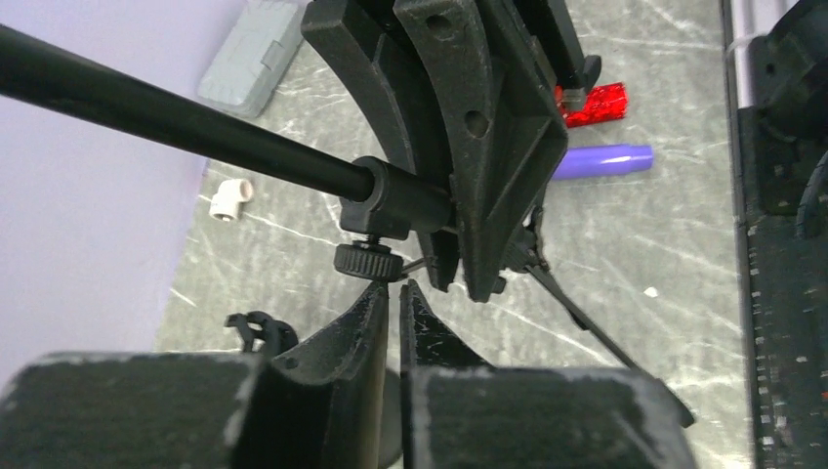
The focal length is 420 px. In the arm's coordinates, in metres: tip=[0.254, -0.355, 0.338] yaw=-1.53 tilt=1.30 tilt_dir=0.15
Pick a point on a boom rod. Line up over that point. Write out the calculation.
Boom rod: at (176, 123)
Where the gripper would land: (395, 286)
Offset right in the picture ~ -0.008 m
Offset up in the picture ~ 0.008 m
Picture right, in the arm's axes = (cos(yaw), sin(yaw)) = (cos(-1.53), sin(-1.53)) = (0.041, -0.999)
Picture up, in the arm's axes = (-sin(yaw), cos(yaw)) = (0.999, 0.041)
Move = offset right * picture right + offset up * picture up = -0.008 * (0.041, -0.999) + 0.008 * (0.999, 0.041) = (0.008, 0.008) m
Goal = tip + move = (0.254, -0.355) + (0.008, 0.008) = (0.262, -0.347) m
Distance to move = sqrt(0.008**2 + 0.008**2) = 0.011 m
Already lined up (within 0.02 m)? 0.011 < 0.02, so yes
